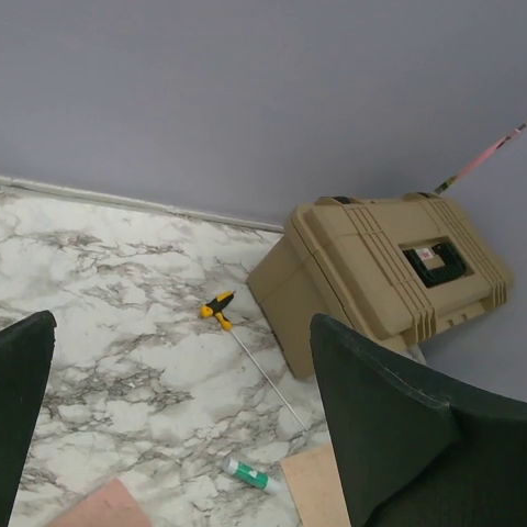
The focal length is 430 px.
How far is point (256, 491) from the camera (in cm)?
57.8
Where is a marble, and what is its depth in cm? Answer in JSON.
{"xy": [155, 392], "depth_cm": 58.8}
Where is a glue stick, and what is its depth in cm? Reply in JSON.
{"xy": [233, 467], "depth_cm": 56.4}
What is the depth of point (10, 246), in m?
0.606
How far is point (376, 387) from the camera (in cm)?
9.4
